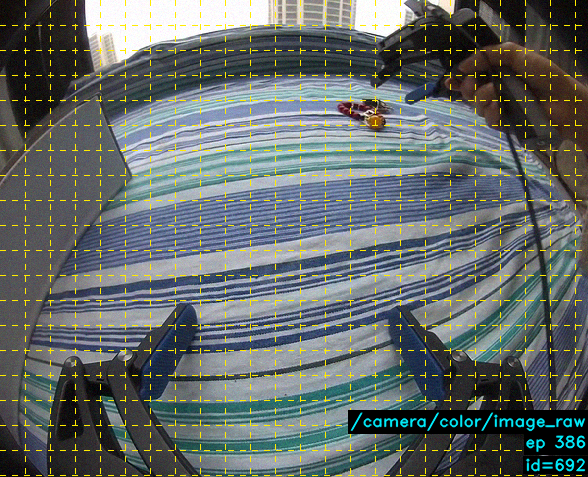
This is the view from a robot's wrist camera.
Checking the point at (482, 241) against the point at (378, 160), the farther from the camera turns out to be the point at (378, 160).
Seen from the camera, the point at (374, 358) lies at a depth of 9.6cm.
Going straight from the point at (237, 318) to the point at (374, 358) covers 7.2cm.
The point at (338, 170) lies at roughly 18.1cm from the camera.
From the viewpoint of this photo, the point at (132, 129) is 26.6cm away.
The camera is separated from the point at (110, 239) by 13.6cm.
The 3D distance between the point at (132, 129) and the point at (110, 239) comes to 25.3cm.
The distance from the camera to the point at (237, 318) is 10.9cm.
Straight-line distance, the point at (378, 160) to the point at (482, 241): 12.2cm.
